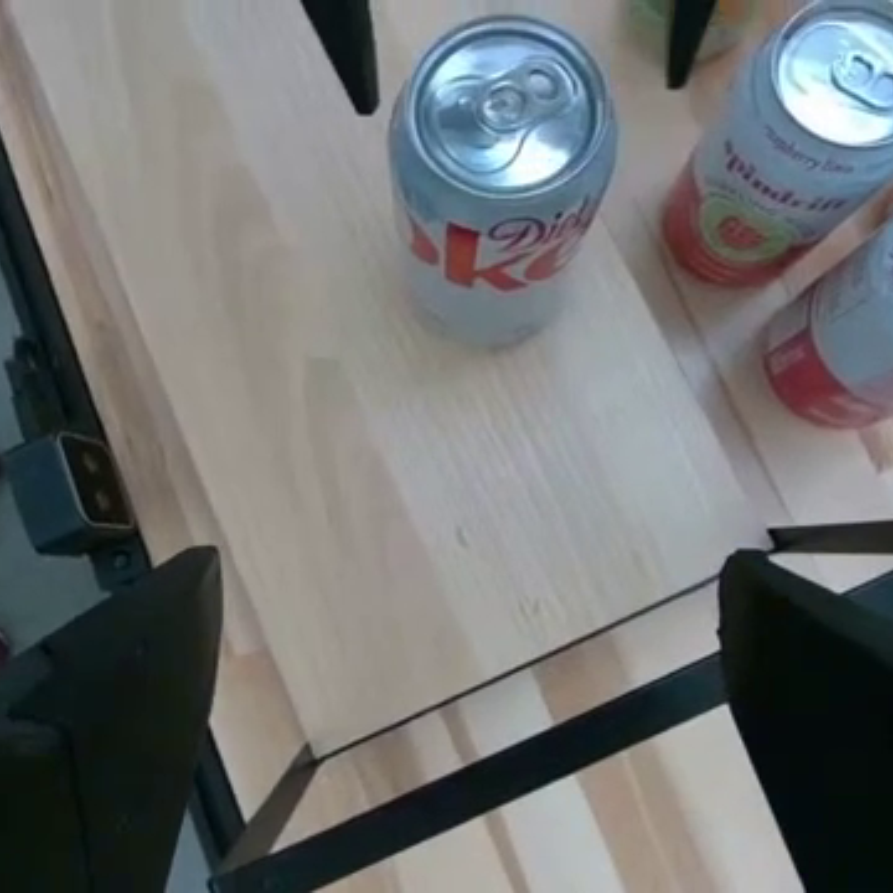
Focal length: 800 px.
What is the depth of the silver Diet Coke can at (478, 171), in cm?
23.2
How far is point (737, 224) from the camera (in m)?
0.312
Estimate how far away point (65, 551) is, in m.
0.329
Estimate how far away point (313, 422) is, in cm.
32.6
